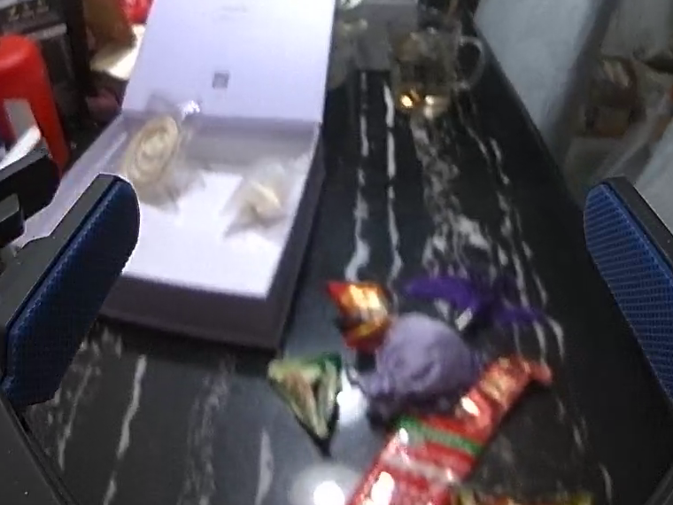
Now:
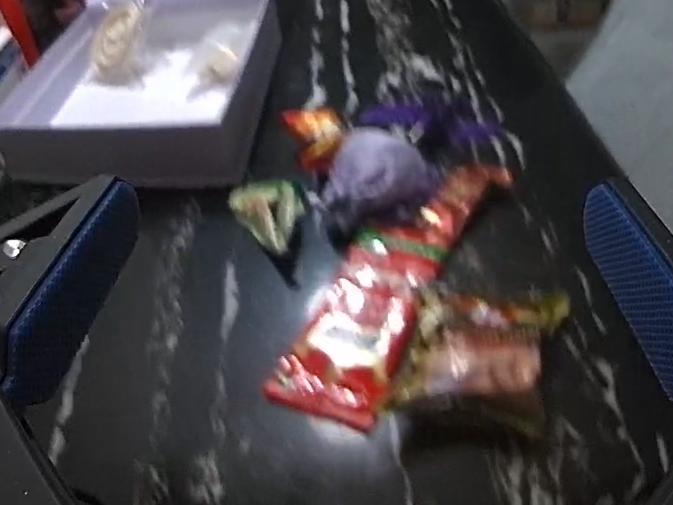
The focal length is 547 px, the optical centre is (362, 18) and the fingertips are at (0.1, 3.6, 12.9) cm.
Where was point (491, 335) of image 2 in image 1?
out of view
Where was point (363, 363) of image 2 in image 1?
out of view
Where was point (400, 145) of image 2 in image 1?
[447, 335]
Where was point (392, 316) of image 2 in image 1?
out of view
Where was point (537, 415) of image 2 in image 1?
out of view
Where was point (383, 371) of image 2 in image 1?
out of view
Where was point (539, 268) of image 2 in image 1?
[567, 466]
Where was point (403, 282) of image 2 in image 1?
[439, 475]
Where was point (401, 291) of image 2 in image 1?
[436, 483]
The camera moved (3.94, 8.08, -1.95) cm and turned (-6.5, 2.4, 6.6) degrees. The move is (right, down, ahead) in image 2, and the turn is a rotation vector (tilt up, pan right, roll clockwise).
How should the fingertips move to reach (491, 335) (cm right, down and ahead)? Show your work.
Same point in image 1: out of view, so can't triangulate
Depth by eye ≈ 22.0 cm
Right of the camera ≈ 6.0 cm
Down from the camera ≈ 14.8 cm
Offset = (right, down, depth) − fingertips = (6.0, 14.8, 22.0) − (0.1, 3.6, 12.9) = (5.9, 11.2, 9.1) cm
Is that point where the fingertips would close? no
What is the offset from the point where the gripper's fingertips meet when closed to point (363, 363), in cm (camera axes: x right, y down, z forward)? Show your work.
Same point in image 1: out of view, so can't triangulate
Depth by eye ≈ 23.8 cm
Right of the camera ≈ 0.1 cm
Down from the camera ≈ 17.5 cm
Offset = (right, down, depth) − fingertips = (0.1, 17.5, 23.8) − (0.1, 3.6, 12.9) = (0.0, 13.9, 10.9) cm
Is that point where the fingertips would close? no
